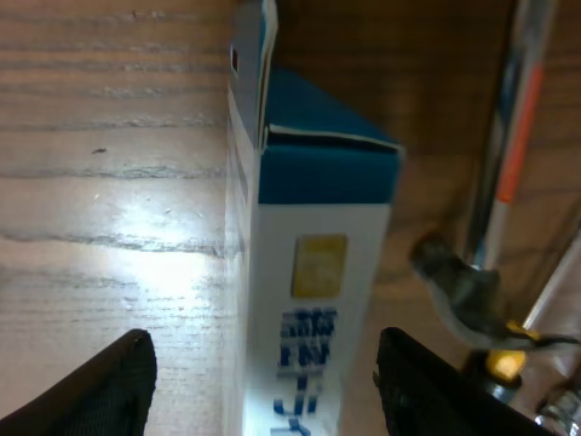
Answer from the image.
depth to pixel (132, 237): 145mm
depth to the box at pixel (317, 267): 61mm
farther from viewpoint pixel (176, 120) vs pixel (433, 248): pixel (433, 248)
